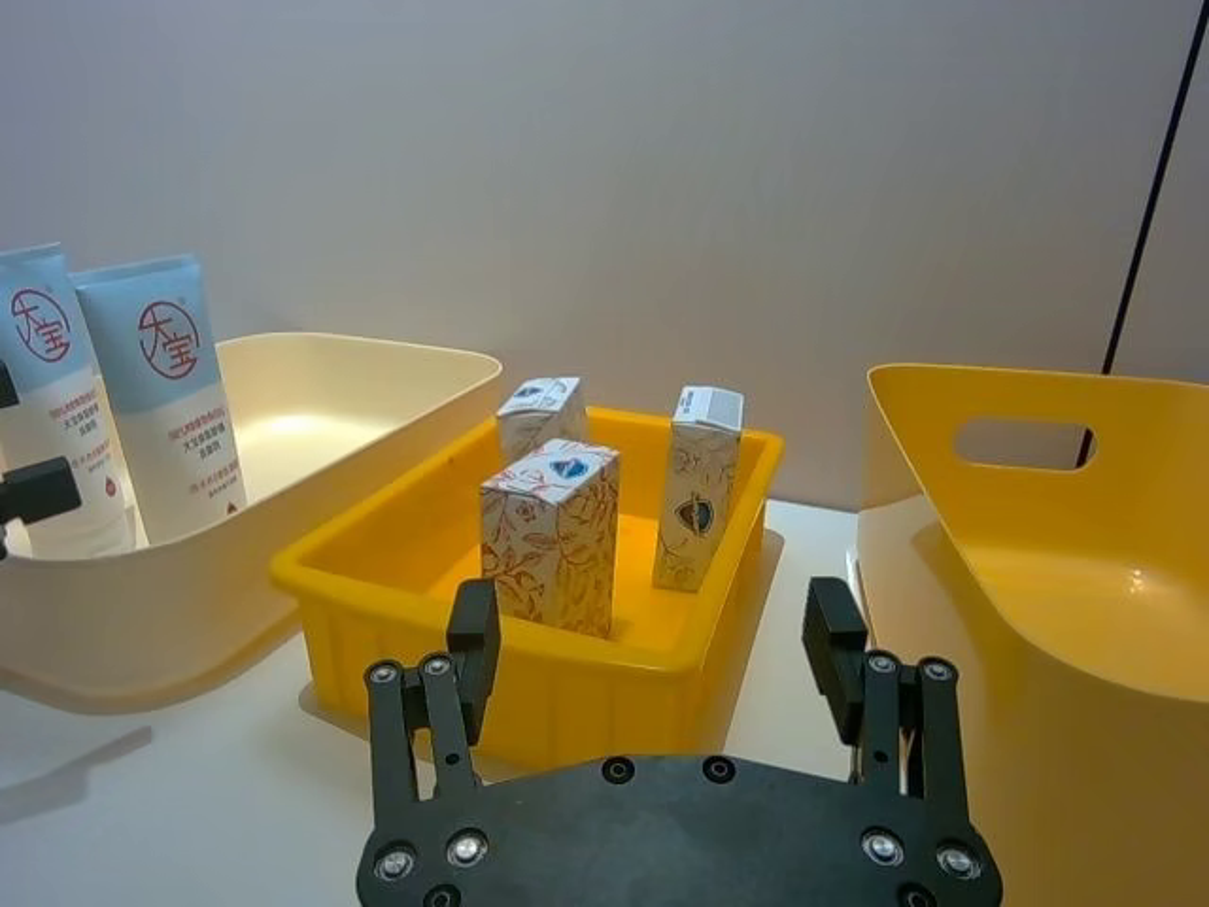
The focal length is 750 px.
Who's farther from the camera here, the large yellow bin near x=1060, y=581 or the small white carton near x=707, y=424?
large yellow bin
How long does the small white carton near x=707, y=424 measure from end to end (centimetres)? Digits only.
11.2
Not the length, the width: how wide is the small white carton near x=707, y=424 (centimetres)? Digits only.
3.3
From this vantage point, how far off is the tube near x=144, y=310 (centimetres)? Digits only.
35.7
